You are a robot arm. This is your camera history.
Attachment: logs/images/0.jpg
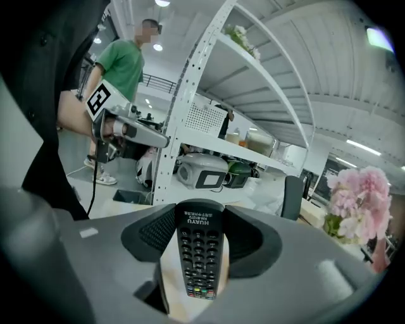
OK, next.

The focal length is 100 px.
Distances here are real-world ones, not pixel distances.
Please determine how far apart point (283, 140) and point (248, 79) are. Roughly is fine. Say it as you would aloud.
one hundred forty-eight centimetres

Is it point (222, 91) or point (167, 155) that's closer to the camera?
point (167, 155)

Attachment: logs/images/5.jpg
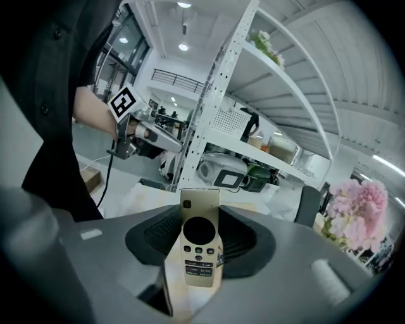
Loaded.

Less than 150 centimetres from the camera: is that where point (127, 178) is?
yes

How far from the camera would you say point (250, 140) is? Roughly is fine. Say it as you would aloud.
ninety-one centimetres

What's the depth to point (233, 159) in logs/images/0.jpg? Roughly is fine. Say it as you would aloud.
ninety-four centimetres

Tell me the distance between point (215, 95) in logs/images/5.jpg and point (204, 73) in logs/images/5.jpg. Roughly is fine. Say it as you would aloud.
six hundred twenty-one centimetres

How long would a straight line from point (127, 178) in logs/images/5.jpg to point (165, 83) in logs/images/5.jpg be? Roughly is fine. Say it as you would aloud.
six hundred two centimetres

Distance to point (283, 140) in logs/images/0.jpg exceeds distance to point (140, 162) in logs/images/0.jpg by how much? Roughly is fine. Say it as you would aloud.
thirty-eight centimetres

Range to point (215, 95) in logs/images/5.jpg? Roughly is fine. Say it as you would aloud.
thirty centimetres

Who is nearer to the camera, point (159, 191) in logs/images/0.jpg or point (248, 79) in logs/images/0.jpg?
point (159, 191) in logs/images/0.jpg

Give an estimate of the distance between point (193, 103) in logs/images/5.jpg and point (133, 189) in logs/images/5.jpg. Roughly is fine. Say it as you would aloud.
six hundred eight centimetres

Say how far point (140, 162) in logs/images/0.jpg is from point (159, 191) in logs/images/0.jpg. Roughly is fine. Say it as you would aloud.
eighty-two centimetres

